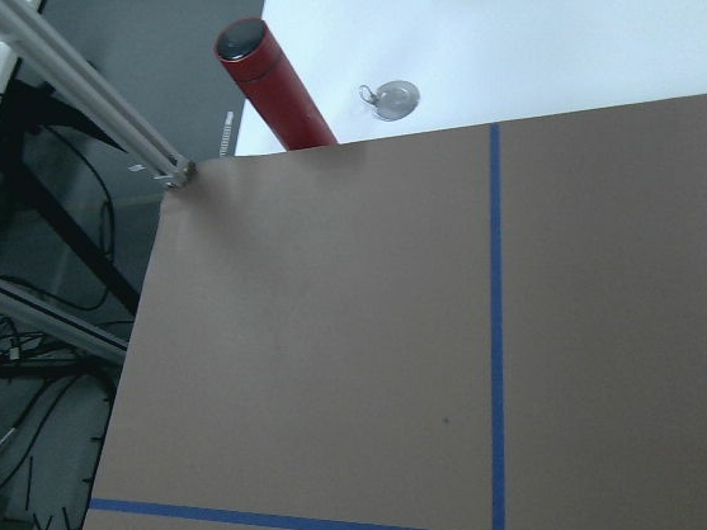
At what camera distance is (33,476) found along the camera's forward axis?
5.241 ft

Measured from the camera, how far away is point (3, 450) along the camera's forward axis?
1684mm

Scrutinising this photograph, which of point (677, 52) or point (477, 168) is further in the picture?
point (677, 52)

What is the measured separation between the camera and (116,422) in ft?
2.07

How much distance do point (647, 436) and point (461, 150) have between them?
335mm

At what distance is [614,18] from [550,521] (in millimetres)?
597

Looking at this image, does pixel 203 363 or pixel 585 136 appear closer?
pixel 585 136

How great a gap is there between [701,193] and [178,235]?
0.56 m

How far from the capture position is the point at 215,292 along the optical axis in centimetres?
66.6

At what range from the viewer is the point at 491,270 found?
1.792 feet

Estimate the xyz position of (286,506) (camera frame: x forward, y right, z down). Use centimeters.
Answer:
(51.5, -5.9, 21.3)

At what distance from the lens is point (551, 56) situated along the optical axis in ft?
2.37

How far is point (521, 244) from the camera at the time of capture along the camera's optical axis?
1.797 feet

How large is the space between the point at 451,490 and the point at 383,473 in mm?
60

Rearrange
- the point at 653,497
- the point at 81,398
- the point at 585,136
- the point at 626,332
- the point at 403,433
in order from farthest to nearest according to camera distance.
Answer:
the point at 81,398 → the point at 585,136 → the point at 403,433 → the point at 626,332 → the point at 653,497

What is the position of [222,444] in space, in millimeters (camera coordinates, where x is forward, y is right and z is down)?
(569, -126, 173)

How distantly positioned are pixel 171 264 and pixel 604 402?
1.634 feet

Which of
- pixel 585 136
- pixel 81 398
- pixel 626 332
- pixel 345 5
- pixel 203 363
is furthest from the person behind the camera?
pixel 81 398

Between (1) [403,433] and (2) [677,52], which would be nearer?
(1) [403,433]

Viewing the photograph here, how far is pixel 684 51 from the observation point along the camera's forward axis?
659 millimetres

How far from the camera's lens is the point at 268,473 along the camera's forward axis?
53.7 cm

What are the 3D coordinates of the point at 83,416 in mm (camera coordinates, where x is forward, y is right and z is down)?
(1631, -742, 417)

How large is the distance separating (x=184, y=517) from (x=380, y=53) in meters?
0.63
